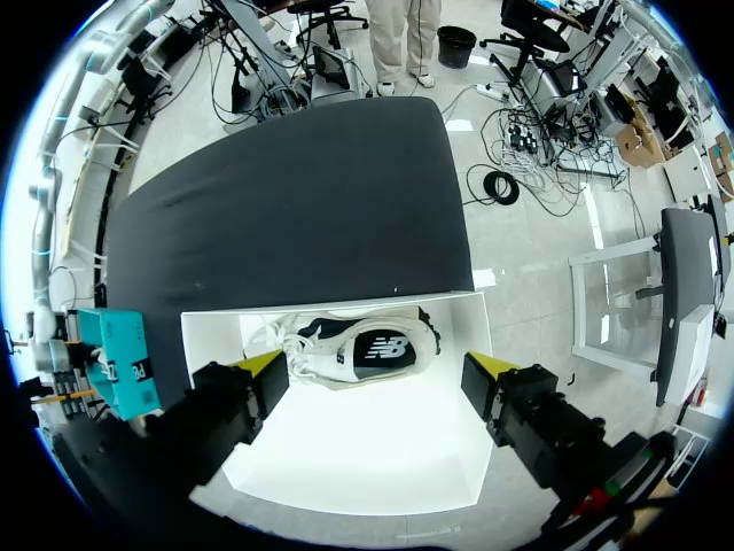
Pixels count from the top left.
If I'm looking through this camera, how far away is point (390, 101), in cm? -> The camera is 39.8 centimeters from point (390, 101).
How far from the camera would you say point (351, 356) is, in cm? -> 25.1 centimeters.
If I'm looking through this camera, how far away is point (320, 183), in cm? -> Close to 39.3 centimeters.
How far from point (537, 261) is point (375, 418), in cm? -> About 114.3 centimeters apart.
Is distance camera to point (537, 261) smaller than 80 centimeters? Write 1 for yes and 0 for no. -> 0
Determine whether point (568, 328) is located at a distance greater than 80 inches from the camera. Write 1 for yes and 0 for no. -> 0
